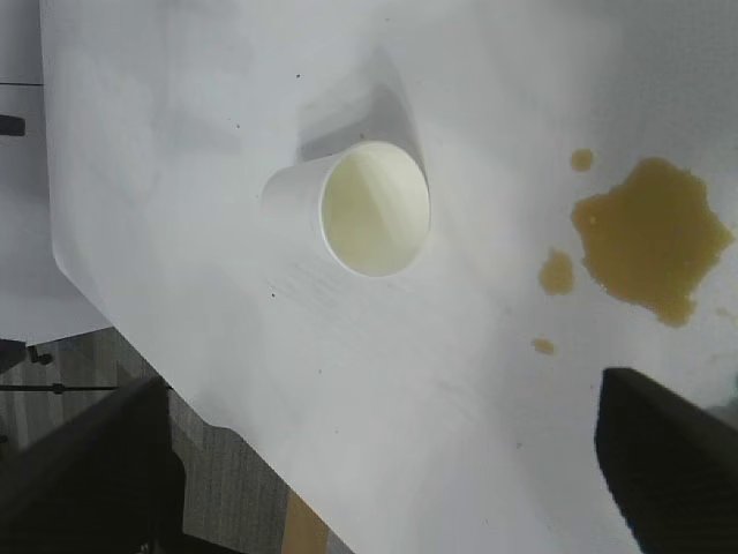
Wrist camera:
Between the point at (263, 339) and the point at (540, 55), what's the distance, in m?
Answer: 0.268 metres.
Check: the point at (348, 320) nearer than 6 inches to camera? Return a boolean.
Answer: False
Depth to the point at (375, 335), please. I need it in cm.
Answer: 35.1 centimetres.
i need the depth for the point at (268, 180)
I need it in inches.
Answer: 15.5 inches.
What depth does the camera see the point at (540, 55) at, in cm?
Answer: 25.5 centimetres.
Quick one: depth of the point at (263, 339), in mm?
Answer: 424 millimetres.
